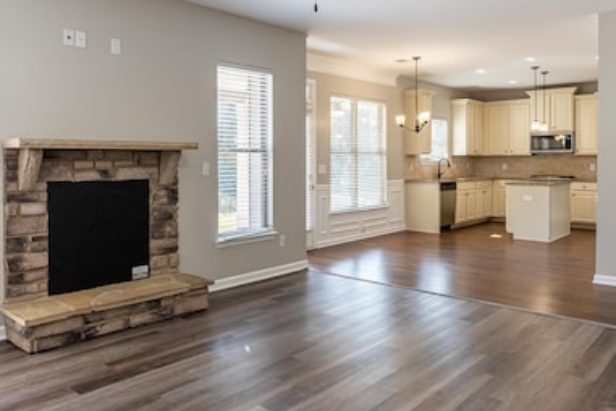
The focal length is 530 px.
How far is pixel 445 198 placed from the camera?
9.80 meters

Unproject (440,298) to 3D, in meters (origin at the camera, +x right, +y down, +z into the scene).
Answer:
(1.22, 0.86, 5.11)

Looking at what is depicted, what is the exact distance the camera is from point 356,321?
172 inches

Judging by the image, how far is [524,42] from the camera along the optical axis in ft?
22.5

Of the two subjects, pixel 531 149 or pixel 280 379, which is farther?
pixel 531 149

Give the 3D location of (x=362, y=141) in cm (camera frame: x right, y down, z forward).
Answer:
(88, -106, 884)

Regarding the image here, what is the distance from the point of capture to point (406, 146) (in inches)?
388

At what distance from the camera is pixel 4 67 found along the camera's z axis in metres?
3.60

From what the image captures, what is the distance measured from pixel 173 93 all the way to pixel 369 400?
3189 mm

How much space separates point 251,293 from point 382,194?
184 inches

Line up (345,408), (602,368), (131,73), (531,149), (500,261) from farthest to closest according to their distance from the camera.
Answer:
(531,149), (500,261), (131,73), (602,368), (345,408)

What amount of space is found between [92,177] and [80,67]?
0.89 meters

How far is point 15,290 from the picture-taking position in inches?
147

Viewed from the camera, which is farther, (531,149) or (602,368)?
(531,149)

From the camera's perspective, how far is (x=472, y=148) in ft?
37.1

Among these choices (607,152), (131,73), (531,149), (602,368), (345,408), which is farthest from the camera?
(531,149)

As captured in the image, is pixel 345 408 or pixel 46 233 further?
pixel 46 233

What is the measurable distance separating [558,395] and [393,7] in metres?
3.64

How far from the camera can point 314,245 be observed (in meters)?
7.75

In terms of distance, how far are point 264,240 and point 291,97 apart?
5.45 feet

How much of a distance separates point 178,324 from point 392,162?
619 centimetres

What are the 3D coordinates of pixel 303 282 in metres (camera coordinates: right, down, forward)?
(-0.07, 0.82, 5.70)

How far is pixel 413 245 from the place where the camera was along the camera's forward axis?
8.29 m
